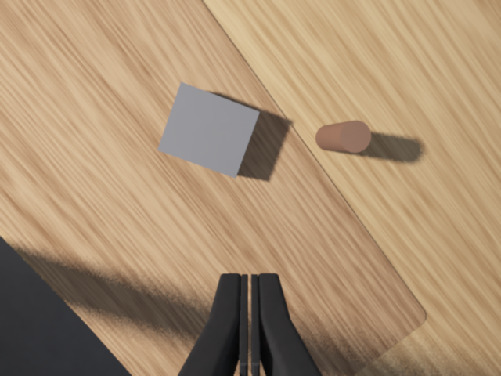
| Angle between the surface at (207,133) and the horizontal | 0° |
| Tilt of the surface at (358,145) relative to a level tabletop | 0° |
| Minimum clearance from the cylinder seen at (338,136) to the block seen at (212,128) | 66 mm |
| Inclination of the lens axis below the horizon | 82° |
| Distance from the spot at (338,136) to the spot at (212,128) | 114 mm |
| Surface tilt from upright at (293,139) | 89° |
